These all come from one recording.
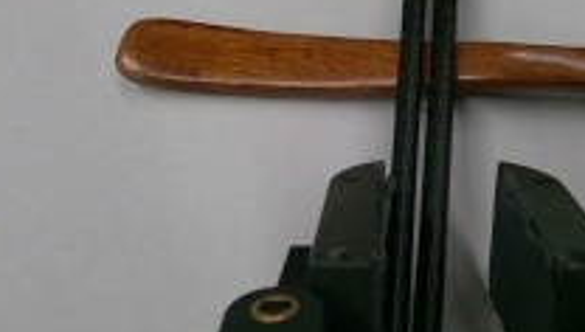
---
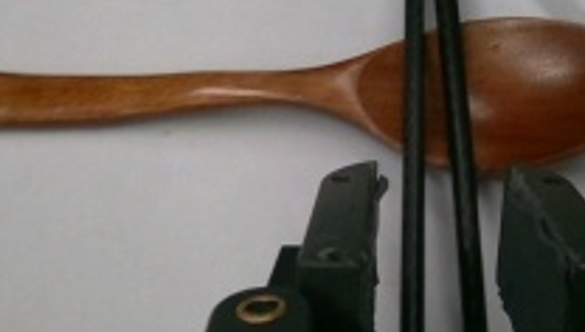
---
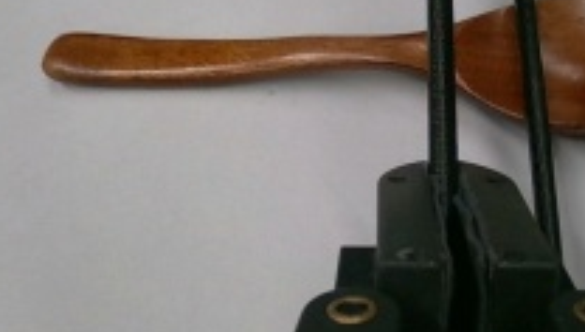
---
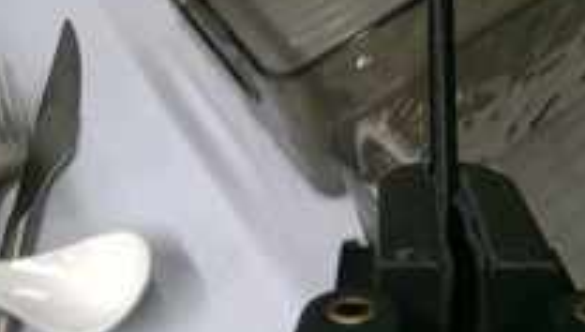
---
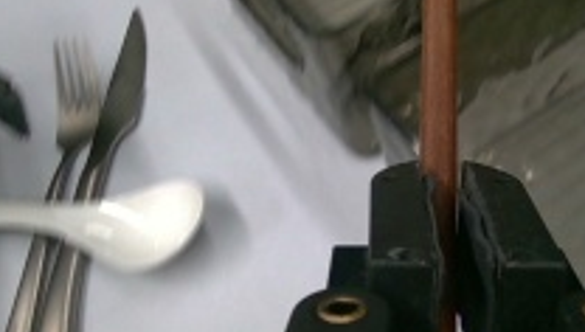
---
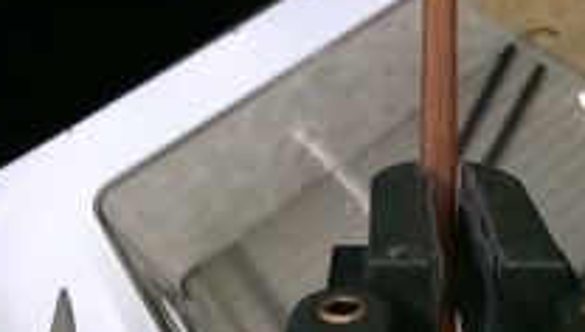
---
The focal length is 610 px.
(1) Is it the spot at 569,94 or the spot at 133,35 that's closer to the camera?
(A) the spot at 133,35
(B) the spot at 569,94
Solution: B
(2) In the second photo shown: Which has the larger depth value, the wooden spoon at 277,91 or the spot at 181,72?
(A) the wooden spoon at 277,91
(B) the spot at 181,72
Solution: B
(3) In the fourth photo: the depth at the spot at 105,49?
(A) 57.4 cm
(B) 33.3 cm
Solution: B
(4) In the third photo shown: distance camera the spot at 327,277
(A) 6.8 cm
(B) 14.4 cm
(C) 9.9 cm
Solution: B
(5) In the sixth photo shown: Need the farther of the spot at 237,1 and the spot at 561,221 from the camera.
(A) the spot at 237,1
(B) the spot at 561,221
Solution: A
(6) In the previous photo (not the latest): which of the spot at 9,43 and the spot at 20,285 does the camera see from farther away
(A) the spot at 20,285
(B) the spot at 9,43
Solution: B
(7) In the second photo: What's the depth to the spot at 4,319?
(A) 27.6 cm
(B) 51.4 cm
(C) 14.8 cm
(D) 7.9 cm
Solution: C
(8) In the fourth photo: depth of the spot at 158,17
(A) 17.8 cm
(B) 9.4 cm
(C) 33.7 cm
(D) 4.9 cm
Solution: C
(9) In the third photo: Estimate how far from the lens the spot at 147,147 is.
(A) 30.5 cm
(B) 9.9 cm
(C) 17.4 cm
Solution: C
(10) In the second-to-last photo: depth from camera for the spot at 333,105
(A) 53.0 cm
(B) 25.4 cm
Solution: B
